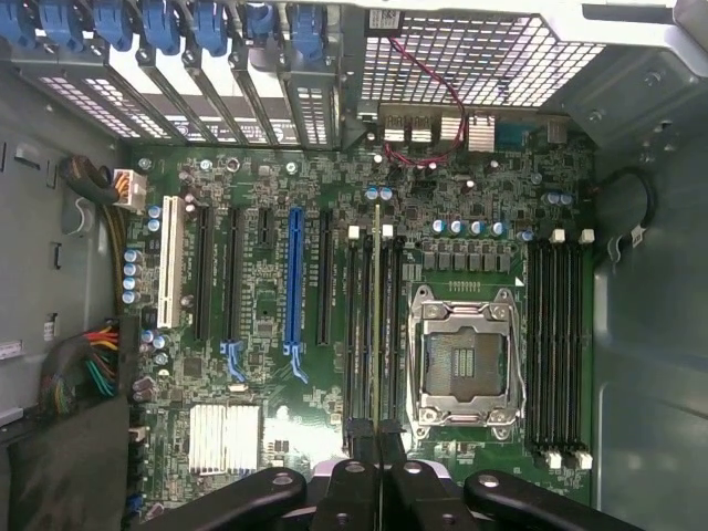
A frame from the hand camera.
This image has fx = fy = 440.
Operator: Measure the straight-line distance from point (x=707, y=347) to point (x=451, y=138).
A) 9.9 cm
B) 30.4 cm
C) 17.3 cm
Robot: C
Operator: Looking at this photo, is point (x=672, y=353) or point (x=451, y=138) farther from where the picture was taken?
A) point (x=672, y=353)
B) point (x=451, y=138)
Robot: B
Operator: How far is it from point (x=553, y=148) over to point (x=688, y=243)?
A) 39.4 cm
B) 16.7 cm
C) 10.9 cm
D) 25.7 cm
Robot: C
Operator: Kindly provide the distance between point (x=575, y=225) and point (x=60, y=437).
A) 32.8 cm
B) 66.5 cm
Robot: A
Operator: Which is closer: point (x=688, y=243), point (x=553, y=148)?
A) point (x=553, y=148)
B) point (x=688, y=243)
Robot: B
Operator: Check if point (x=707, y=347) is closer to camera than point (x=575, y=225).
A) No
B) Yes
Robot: B
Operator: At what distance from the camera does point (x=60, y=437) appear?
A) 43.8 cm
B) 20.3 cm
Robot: B
